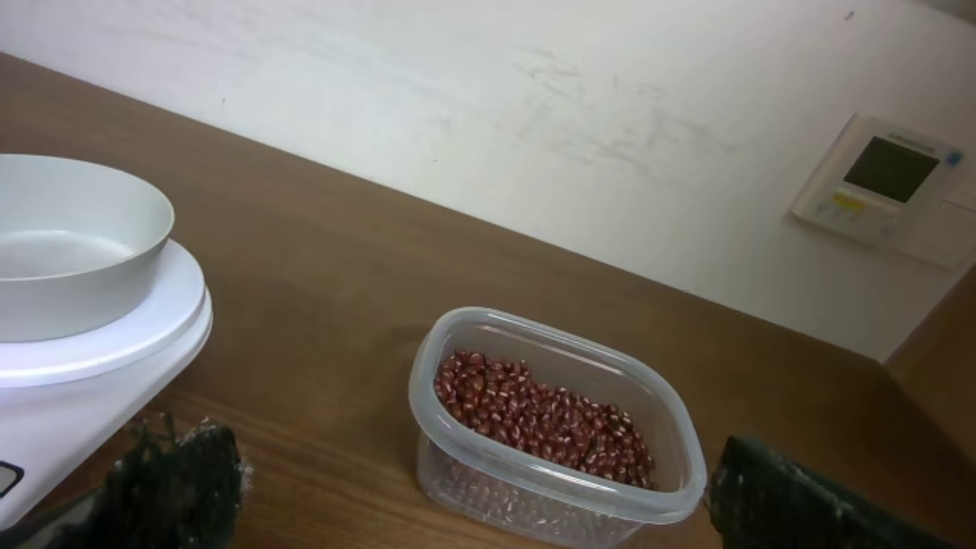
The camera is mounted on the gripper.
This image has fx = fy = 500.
If this photo were printed as a transparency, would the bowl at pixel x=63, y=243 appear on the left or right when viewed face-down? right
Rotating the image by a half turn, which half holds the bowl at pixel x=63, y=243, right or left? right
